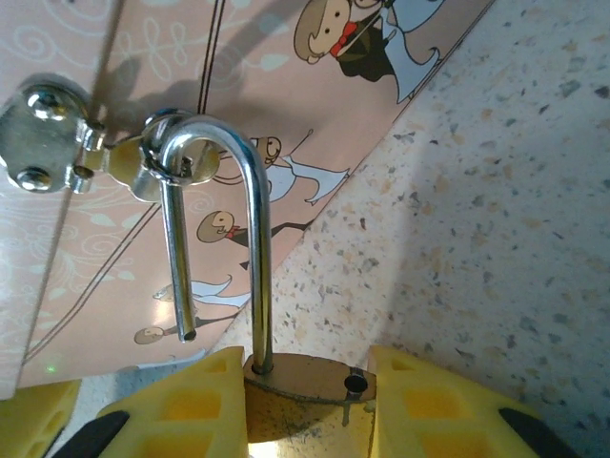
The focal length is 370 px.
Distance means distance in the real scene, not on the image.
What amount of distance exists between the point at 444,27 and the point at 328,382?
8.5 cm

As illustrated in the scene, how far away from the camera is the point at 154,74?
68mm

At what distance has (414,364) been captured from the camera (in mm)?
81

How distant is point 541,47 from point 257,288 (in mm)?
77

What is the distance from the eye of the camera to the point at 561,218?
71 millimetres

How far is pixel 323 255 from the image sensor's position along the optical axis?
4.69 inches

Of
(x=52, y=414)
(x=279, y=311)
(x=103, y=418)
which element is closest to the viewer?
(x=103, y=418)

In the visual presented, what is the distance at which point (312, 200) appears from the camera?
116 millimetres

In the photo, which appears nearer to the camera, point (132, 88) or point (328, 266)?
point (132, 88)

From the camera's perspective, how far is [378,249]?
10.3 centimetres

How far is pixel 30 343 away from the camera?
0.391 feet

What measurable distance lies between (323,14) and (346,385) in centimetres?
7.7

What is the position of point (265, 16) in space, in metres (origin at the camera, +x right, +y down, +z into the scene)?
(-0.008, -0.040, 0.069)

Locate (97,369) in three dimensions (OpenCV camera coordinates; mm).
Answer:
(-88, 58, 156)

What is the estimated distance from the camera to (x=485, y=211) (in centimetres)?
8.2

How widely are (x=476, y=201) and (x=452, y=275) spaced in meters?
0.02

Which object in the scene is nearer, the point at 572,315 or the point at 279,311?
the point at 572,315
